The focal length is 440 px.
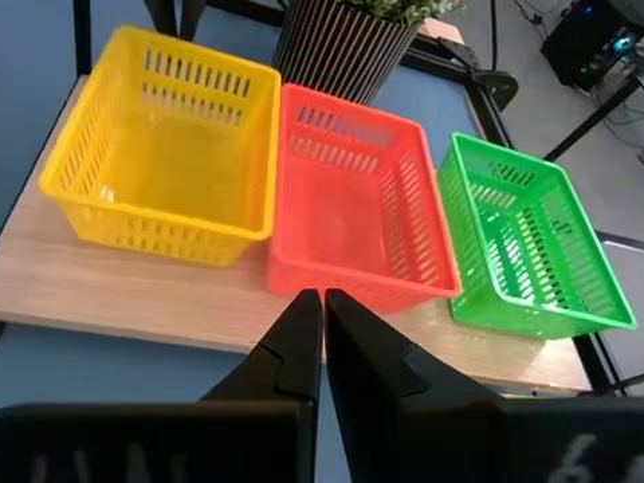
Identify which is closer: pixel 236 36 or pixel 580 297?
pixel 580 297

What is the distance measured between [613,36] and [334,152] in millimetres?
4015

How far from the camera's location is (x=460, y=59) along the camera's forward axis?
685mm

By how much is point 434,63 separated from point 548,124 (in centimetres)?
285.8

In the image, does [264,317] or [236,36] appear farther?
[236,36]

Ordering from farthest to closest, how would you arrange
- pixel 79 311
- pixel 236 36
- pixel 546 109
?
pixel 546 109
pixel 236 36
pixel 79 311

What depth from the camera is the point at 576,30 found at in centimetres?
363.3

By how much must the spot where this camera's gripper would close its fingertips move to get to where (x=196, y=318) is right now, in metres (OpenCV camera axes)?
(-0.076, 0.027, 0.142)

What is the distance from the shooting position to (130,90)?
302 millimetres

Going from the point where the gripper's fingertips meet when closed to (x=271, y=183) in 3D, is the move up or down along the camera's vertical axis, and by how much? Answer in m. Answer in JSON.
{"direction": "up", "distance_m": 0.052}

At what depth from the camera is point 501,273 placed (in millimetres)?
395

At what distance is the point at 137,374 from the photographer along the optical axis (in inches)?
10.23

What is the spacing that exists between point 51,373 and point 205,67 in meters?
0.22

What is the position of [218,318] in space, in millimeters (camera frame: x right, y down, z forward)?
(-62, 46, 256)

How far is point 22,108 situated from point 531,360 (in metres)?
0.45

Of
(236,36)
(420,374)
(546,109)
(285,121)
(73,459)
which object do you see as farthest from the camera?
(546,109)

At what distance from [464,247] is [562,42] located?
13.825ft

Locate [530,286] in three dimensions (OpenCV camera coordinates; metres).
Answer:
(0.170, 0.037, 0.369)

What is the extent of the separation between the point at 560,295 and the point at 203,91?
0.31 meters

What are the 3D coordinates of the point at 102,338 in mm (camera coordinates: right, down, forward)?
(-138, 61, 264)

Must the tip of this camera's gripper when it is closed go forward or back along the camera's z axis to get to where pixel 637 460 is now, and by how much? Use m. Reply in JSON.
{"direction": "back", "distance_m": 0.071}

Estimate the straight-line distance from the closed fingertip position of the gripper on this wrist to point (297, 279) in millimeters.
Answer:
149

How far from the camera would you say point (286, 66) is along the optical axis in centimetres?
48.4

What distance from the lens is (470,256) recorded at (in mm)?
307

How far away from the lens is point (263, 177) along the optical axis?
0.865 ft

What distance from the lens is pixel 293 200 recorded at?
33.6 cm
